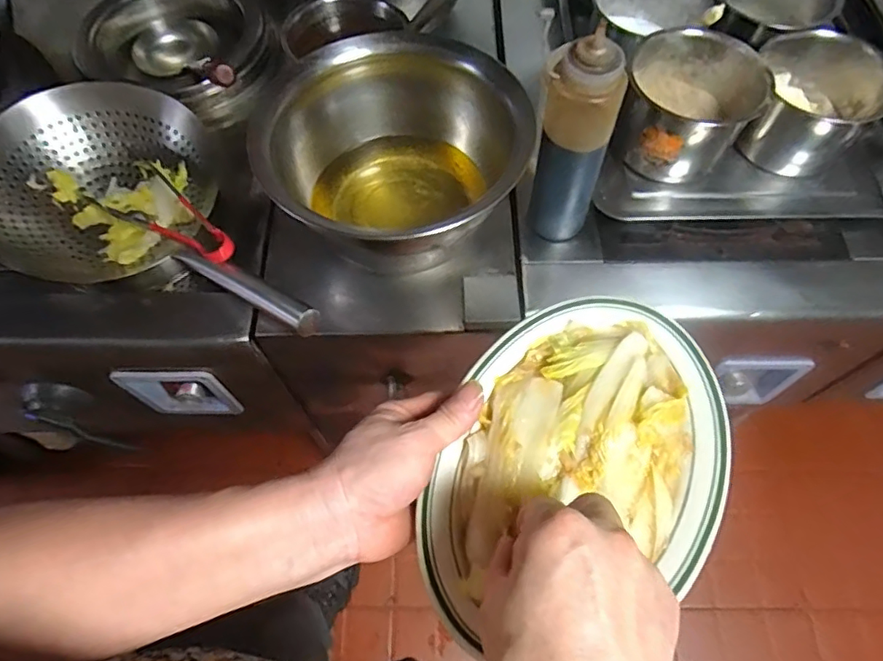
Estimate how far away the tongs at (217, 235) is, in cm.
70.3
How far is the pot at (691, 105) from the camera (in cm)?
69.7
